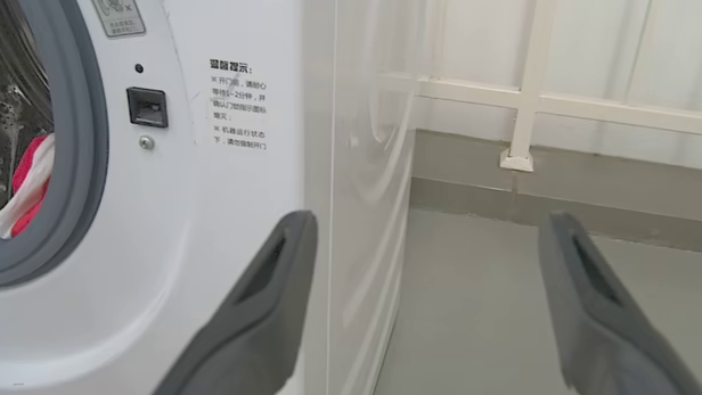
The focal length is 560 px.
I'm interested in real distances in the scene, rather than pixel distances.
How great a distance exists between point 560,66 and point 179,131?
1.104 meters

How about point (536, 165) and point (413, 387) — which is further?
point (536, 165)

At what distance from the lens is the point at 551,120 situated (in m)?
1.343

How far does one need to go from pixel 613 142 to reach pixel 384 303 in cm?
89.5

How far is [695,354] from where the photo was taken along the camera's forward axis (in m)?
0.831

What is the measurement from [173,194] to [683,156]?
51.64 inches

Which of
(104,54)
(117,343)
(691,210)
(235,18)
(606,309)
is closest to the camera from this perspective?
(606,309)

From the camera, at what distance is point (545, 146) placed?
138.1cm

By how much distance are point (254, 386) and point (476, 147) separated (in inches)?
52.18

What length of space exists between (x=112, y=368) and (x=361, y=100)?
0.260 meters

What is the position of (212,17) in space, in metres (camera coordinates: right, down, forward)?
(-0.067, -0.088, 0.278)

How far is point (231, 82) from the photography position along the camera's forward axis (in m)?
0.291

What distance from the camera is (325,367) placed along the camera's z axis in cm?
42.3

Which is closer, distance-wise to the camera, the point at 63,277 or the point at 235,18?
the point at 235,18

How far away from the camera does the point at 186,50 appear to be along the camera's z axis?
0.948 feet

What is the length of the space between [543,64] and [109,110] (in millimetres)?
1011

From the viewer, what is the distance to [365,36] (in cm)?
39.2

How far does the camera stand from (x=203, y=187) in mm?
324

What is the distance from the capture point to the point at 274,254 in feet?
0.323

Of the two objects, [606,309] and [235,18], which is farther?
[235,18]

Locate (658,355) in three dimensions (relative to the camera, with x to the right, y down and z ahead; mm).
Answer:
(40, 21, 69)

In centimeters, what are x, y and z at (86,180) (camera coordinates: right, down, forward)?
(-16.5, -1.1, 36.6)

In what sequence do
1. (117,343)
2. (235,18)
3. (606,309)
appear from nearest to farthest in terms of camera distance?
(606,309)
(235,18)
(117,343)
